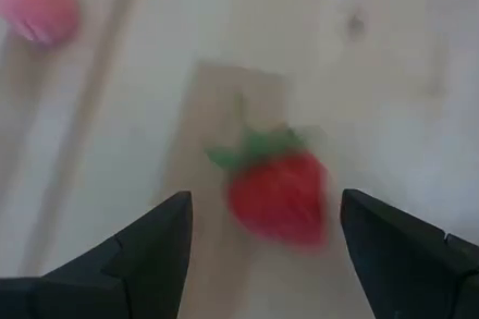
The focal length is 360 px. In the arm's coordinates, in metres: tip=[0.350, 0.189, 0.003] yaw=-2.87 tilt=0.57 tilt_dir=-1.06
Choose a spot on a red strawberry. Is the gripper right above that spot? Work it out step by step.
Red strawberry: at (279, 194)
Where the gripper would land: (269, 202)
Gap right in the picture: about 0.004 m
Gap up in the picture: about 0.002 m
Picture right, in the arm's axes = (cos(yaw), sin(yaw)) = (cos(-2.87), sin(-2.87)) = (-0.963, -0.268)
Picture up, in the arm's axes = (-sin(yaw), cos(yaw)) = (0.268, -0.963)
Move = gap right * picture right + gap up * picture up = 0.004 * (-0.963, -0.268) + 0.002 * (0.268, -0.963) = (-0.003, -0.003) m
New position = tip + move = (0.350, 0.189) + (-0.003, -0.003) = (0.347, 0.186) m
Distance to move = sqrt((-0.003)^2 + (-0.003)^2) = 0.004 m
Lined up (within 0.02 m)? 0.004 < 0.02, so yes
